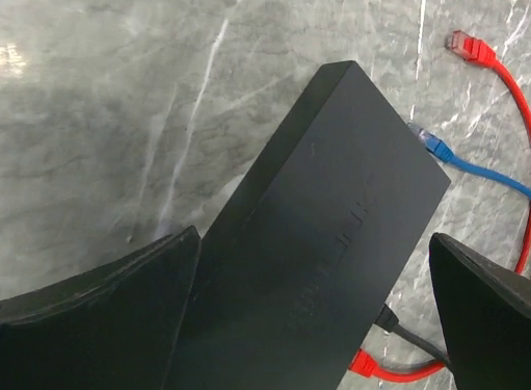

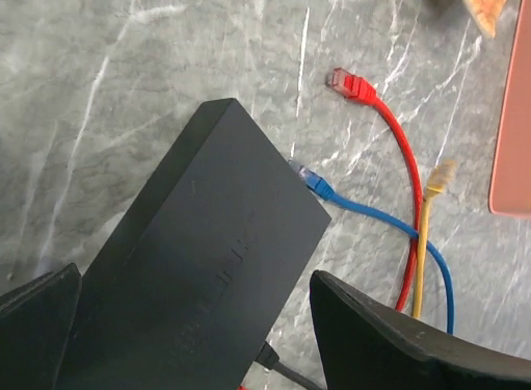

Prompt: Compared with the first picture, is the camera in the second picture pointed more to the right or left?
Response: right

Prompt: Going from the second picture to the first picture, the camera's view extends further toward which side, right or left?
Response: left

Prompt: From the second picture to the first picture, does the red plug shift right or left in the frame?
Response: right

